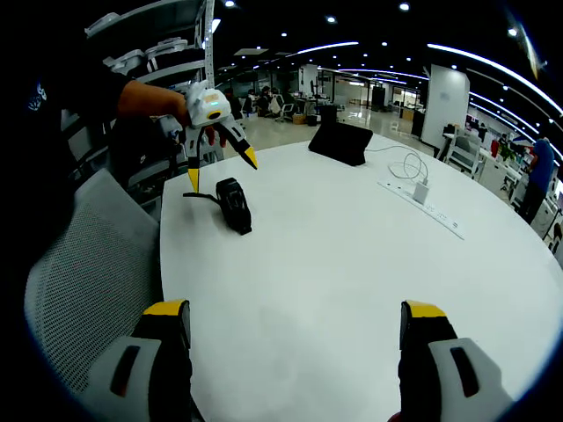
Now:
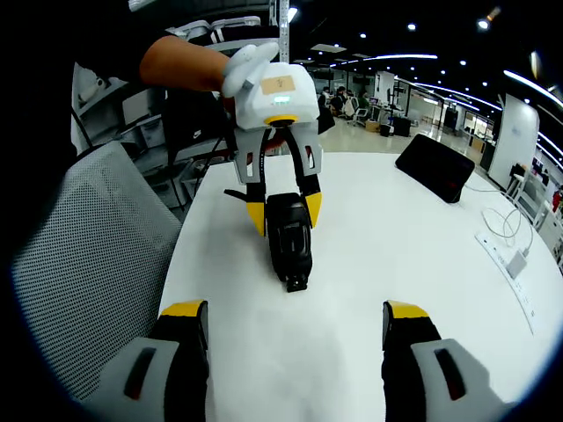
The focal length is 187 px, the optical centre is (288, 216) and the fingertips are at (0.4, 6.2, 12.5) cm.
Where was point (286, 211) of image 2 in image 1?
[228, 186]
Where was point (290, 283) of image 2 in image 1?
[240, 229]
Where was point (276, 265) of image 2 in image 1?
[229, 220]
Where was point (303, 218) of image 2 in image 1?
[238, 188]
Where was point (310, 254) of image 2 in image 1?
[247, 207]
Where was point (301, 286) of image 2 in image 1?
[248, 229]
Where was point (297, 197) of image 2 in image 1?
[233, 179]
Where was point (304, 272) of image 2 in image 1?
[248, 219]
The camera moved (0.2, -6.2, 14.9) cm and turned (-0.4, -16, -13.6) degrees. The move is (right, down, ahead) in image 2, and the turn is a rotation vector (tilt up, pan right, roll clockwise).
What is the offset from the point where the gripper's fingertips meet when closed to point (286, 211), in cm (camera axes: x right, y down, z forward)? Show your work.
In image 1: (228, 186)
Lens distortion: small
Without the rotation = (228, 186) rotated by (0.4, 16, 13.6) degrees = (290, 179)
Disparity in y = 179 − 211 = -32 px
Pixels from centre = 179 − 216 = -37 px
Depth = (focal length × move down − pixels from centre × move ahead) ÷ disparity = (187 × (-6.2) − (-37) × 14.9) ÷ (-32) = (-1159.4 − (-551.3)) ÷ (-32) = -608.1 ÷ (-32) = 19.0 cm
Right of the camera = (x − centre x) × depth ÷ focal length = (286 − 288) × 19.0 ÷ 187 = -0.2 cm
Down from the camera = (y − centre y) × depth ÷ focal length = (211 − 216) × 19.0 ÷ 187 = -0.5 cm
Offset = (right, down, depth) − fingertips = (-0.2, -0.5, 19.0) − (0.4, 6.2, 12.5) = (-0.6, -6.7, 6.5) cm
Would closing now pinch that exact spot? no
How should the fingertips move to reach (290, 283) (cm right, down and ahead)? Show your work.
In image 1: (240, 229)
Lens distortion: small
Without the rotation = (240, 229) rotated by (0.4, 16, 13.6) degrees = (291, 222)
Disparity in y = 222 − 283 = -61 px
Pixels from centre = 222 − 216 = 6 px
Depth = (focal length × move down − pixels from centre × move ahead) ÷ disparity = (187 × (-6.2) − 6 × 14.9) ÷ (-61) = (-1159.4 − 89.4) ÷ (-61) = -1248.8 ÷ (-61) = 20.5 cm
Right of the camera ≈ 0.2 cm
Down from the camera ≈ 7.7 cm
Offset = (right, down, depth) − fingertips = (0.2, 7.7, 20.5) − (0.4, 6.2, 12.5) = (-0.2, 1.5, 8.0) cm
Would closing now pinch that exact spot? no
